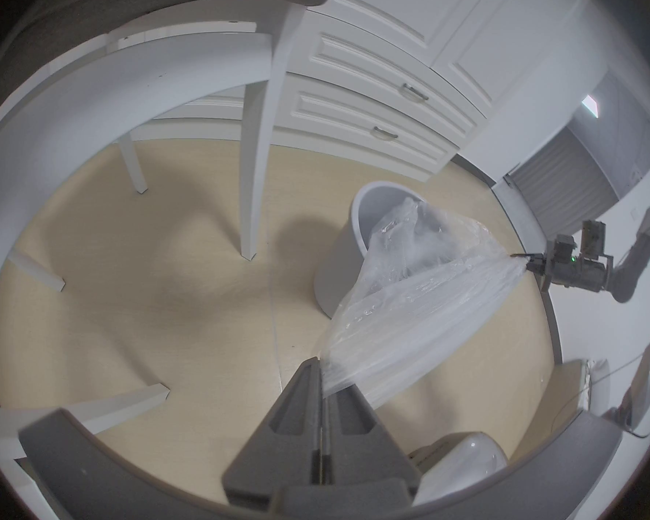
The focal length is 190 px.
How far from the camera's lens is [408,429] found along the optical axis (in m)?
0.347

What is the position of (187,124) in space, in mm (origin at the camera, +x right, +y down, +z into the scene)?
(-444, -446, 445)

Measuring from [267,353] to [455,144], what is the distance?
1.024 metres

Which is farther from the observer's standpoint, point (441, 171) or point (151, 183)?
point (441, 171)

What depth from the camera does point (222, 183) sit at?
46.8 cm

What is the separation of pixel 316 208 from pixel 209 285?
1.158ft

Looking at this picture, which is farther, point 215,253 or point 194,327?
point 215,253

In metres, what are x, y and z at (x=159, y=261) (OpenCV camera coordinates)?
(-0.355, 0.002, 0.323)

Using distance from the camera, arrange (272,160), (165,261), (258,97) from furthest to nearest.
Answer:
(272,160) > (165,261) > (258,97)

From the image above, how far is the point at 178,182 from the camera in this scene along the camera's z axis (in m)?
0.417

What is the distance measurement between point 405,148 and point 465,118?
28.8 centimetres

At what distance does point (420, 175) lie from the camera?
2.802ft

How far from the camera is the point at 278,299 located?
389 mm

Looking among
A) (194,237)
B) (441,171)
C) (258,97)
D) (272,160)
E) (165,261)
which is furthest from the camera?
(441,171)

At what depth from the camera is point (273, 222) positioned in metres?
0.469

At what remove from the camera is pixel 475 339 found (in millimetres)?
567

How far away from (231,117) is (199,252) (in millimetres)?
449

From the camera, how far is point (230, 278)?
1.214ft

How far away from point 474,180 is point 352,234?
2094mm

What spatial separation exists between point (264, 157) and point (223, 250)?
0.872ft

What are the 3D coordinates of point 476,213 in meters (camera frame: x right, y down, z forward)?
(1.068, -0.331, 1.100)

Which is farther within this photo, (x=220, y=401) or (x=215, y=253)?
(x=215, y=253)

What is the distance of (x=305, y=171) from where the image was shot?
605 millimetres
